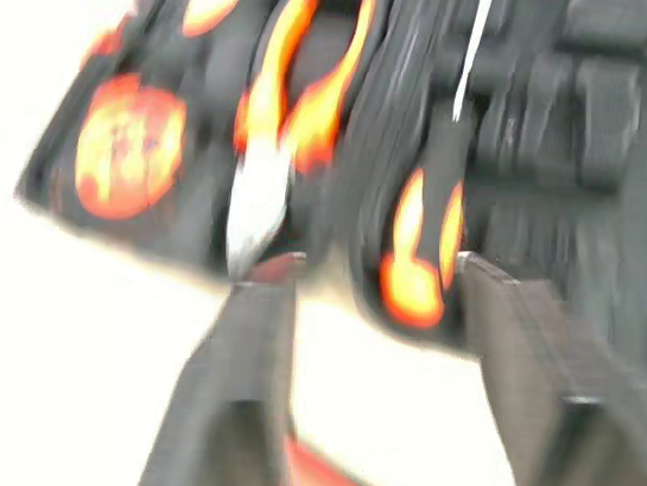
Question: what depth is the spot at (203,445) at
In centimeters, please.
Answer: 8.6 centimeters.

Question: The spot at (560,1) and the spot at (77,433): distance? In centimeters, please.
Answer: 27.2 centimeters.

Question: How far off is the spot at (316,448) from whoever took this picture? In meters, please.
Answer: 0.161 meters.

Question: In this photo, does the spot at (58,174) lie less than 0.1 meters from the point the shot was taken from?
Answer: No.

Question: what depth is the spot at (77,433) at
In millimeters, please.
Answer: 174 millimeters.

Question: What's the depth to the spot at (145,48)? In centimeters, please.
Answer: 22.1 centimeters.

